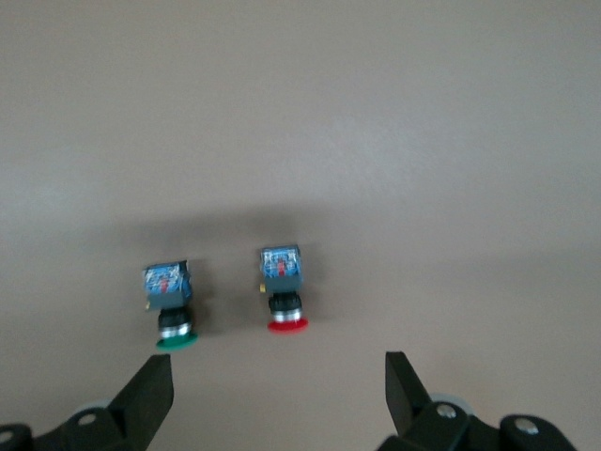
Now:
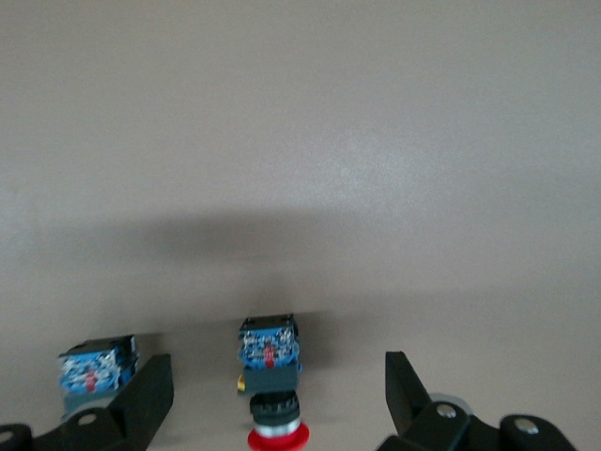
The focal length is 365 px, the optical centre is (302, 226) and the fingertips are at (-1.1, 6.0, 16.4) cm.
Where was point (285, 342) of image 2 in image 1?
[291, 259]
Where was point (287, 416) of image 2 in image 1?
[293, 309]
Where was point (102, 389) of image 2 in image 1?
[171, 291]
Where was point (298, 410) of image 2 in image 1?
[300, 306]
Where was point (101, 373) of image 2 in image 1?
[170, 281]
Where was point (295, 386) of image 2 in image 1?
[298, 288]
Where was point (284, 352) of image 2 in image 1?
[291, 266]
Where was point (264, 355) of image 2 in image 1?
[278, 267]
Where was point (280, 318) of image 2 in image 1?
[288, 245]
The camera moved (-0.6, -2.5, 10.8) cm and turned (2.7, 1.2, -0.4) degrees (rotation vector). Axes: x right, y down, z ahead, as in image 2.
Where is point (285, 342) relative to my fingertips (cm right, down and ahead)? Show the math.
Same point in image 1: (291, 259)
Lens distortion: small
Corrected for the turn = (291, 259) rotated by (-2.7, -1.2, 0.4) degrees = (283, 276)
Parallax in y = 276 - 342 = -66 px
Pixels from centre = 276 - 226 = 50 px
Depth = (focal length * move down - pixels from centre * move ahead) / parallax = (365 * (-2.5) - 50 * 10.8) / (-66) = (-912.5 - 540) / (-66) = -1452.5 / (-66) = 22.0 cm
Right of the camera = (x - centre x) * depth / focal length = (285 - 302) * 22.0 / 365 = -1.0 cm
Down from the camera = (y - centre y) * depth / focal length = (342 - 226) * 22.0 / 365 = 7.0 cm
Offset = (right, down, depth) - fingertips = (-1.0, 7.0, 22.0) - (-1.1, 6.0, 16.4) = (0.1, 1.0, 5.6) cm
Would the fingertips close on that exact spot? no
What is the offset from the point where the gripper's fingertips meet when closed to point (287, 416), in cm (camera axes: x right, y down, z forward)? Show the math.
Same point in image 1: (293, 309)
Lens distortion: small
Corrected for the turn = (293, 309) rotated by (-2.7, -1.2, 0.4) degrees = (285, 327)
Parallax in y = 327 - 416 = -89 px
Pixels from centre = 327 - 226 = 101 px
Depth = (focal length * move down - pixels from centre * move ahead) / parallax = (365 * (-2.5) - 101 * 10.8) / (-89) = (-912.5 - 1090.8) / (-89) = -2003.3 / (-89) = 22.5 cm
Right of the camera = (x - centre x) * depth / focal length = (287 - 302) * 22.5 / 365 = -0.9 cm
Down from the camera = (y - centre y) * depth / focal length = (416 - 226) * 22.5 / 365 = 11.7 cm
Offset = (right, down, depth) - fingertips = (-0.9, 11.7, 22.5) - (-1.1, 6.0, 16.4) = (0.2, 5.7, 6.1) cm
Would the fingertips close on that exact spot? no
